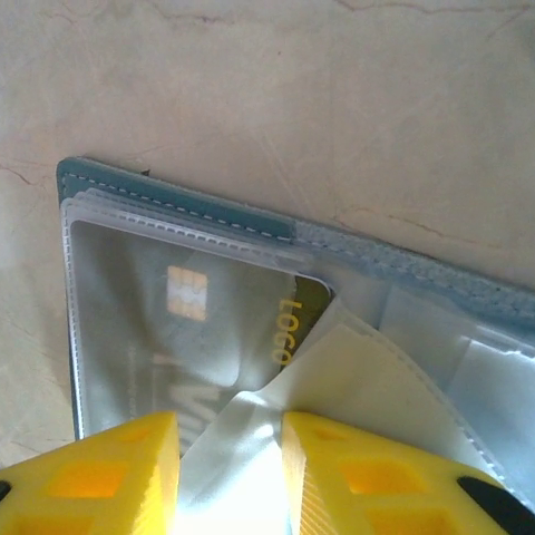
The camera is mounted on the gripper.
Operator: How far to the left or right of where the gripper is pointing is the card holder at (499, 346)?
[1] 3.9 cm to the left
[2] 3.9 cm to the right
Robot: 2
